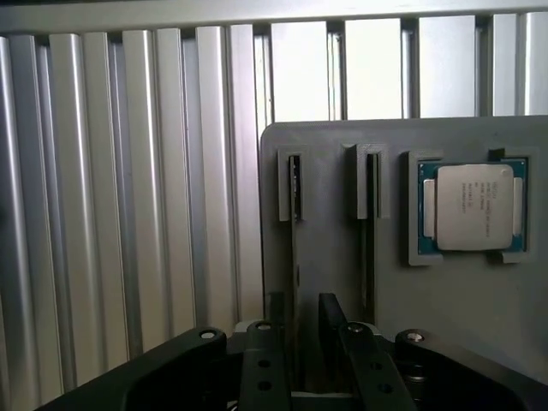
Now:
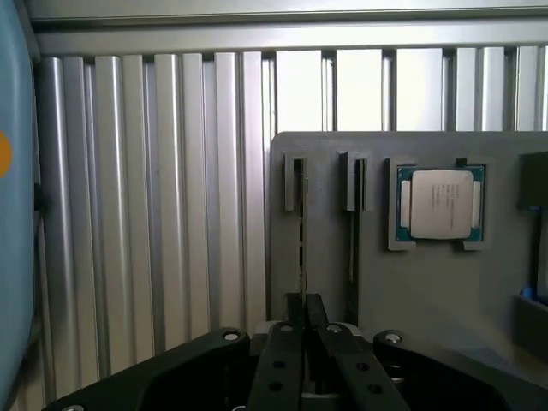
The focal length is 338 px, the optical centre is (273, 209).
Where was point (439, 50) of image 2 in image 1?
[472, 17]
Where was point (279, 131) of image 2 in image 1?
[274, 121]
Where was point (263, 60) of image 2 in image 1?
[255, 35]
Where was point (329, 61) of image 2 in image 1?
[335, 35]
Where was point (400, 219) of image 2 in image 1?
[423, 227]
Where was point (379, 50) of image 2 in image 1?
[397, 20]
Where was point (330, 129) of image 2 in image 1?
[337, 117]
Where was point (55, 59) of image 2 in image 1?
[0, 39]
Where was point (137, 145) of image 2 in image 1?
[105, 140]
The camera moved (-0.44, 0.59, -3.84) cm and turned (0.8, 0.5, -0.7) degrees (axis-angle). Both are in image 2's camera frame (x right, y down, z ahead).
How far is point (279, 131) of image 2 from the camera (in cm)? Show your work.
Same point in image 1: (274, 121)
Lens distortion: small
With the camera's turn undone = (274, 121) rotated by (-0.8, -0.5, 0.7) degrees = (272, 126)
Disparity in x = 272 - 279 = -7 px, too small to triangulate
Estimated depth ~ 22.5 cm
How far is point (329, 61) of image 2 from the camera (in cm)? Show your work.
Same point in image 1: (335, 35)
Lens distortion: small
With the camera's turn undone = (335, 35) rotated by (-0.8, -0.5, 0.7) degrees = (334, 42)
Disparity in y = 42 - 61 = -19 px
Pixels from centre = 42 - 209 = -167 px
Depth = (focal length * move down - pixels from centre * move ahead) / disparity = (338 * 0.59 - (-167) * (-3.84)) / (-19) = (199.42 - 641.28) / (-19) = -441.86 / (-19) = 23.3 cm
